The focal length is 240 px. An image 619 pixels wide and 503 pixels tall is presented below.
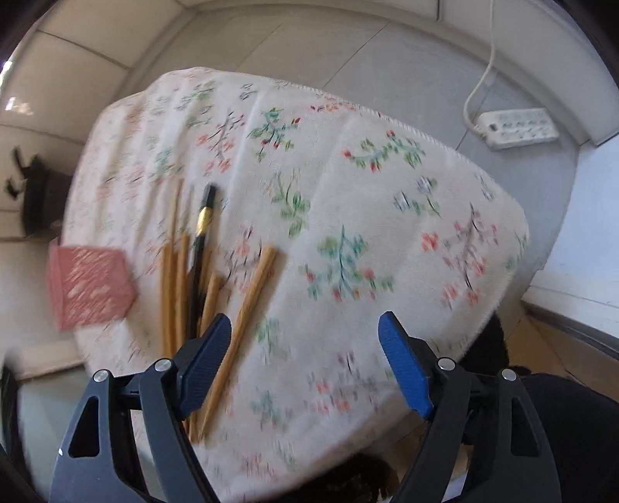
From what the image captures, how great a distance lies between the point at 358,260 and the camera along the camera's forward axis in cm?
14.1

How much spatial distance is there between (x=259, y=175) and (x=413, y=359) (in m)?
0.149

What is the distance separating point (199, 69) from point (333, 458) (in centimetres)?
42.3

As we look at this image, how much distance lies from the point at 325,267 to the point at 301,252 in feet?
0.059

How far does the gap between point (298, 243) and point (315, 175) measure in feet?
0.149

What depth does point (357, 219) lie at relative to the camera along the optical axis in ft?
0.461

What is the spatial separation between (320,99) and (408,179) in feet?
0.297

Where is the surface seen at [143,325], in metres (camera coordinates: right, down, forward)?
(-0.185, 0.080, 0.218)

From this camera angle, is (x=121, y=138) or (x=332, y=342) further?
(x=121, y=138)

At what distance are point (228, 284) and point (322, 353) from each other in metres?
0.086

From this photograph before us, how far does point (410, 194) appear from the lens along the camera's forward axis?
0.423 feet

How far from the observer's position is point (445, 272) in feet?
0.402

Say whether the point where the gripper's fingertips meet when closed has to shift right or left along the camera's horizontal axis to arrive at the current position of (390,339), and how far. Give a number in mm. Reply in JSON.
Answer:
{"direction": "right", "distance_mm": 35}

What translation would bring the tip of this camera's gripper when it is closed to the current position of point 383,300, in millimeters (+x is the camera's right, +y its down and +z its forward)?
(45, -10, 6)

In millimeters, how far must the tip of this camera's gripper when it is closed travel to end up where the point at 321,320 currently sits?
22

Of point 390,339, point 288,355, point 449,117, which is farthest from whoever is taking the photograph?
point 449,117

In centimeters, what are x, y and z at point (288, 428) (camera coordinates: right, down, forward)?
(-1.4, 14.0, 15.7)

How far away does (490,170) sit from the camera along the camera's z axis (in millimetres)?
316

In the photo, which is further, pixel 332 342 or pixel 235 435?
pixel 235 435

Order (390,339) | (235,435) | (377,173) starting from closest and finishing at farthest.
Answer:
(390,339) < (377,173) < (235,435)

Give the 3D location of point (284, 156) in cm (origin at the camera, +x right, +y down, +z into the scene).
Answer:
(-1.5, -7.0, 15.6)

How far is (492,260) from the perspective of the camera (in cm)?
11.3

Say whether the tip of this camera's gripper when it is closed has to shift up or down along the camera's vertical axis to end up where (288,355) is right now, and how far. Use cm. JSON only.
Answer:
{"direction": "down", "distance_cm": 3.3}

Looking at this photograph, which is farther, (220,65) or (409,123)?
(220,65)

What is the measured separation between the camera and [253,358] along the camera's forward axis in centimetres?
16.7

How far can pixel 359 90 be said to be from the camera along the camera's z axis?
393 millimetres

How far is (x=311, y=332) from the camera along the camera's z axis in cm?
15.1
